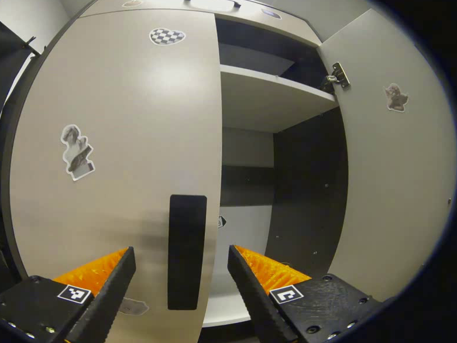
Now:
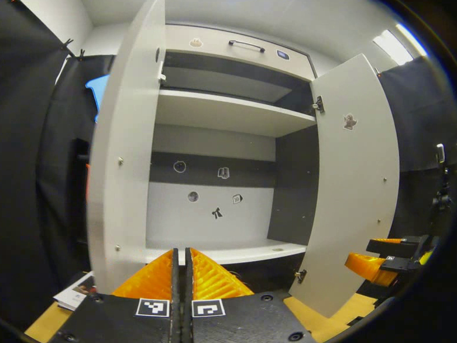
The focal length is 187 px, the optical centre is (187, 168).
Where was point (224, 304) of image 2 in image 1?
on the gripper
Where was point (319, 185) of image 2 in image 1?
[343, 207]
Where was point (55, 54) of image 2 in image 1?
[15, 53]
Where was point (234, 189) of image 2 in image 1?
hidden
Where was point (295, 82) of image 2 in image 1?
[295, 50]
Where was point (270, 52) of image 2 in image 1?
[250, 9]
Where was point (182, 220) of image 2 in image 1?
hidden
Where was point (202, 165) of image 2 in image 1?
hidden
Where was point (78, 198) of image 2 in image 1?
hidden
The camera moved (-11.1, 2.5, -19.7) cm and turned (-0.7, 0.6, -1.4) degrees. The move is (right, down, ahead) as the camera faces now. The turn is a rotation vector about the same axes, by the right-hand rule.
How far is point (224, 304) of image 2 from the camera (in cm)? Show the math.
Same point in image 1: it moves with the camera, so can't triangulate
Estimated depth ≈ 6.3 cm
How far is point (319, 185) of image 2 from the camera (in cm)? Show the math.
Same point in image 1: (343, 207)
Lens distortion: too large to triangulate
Estimated depth ≈ 43.2 cm
